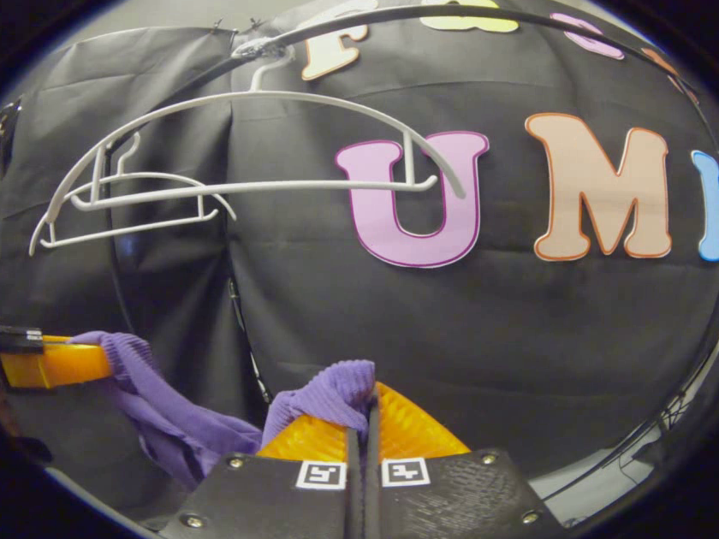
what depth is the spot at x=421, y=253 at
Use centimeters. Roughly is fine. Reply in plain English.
The estimated depth of the spot at x=421, y=253 from the camera is 50 cm.
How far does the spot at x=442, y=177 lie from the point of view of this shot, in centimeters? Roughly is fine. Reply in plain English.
From where the picture was taken, the spot at x=442, y=177 is about 44 cm away.
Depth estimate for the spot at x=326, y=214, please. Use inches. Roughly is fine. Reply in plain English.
From where the picture was taken, the spot at x=326, y=214 is about 22 in away.
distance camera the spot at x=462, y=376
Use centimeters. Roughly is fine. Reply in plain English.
In this image, the depth of the spot at x=462, y=376 is roughly 49 cm.
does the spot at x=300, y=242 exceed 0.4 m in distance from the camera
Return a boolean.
True
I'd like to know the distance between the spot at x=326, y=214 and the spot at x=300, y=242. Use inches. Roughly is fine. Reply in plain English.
Taking depth into account, the spot at x=326, y=214 and the spot at x=300, y=242 are 4 in apart.
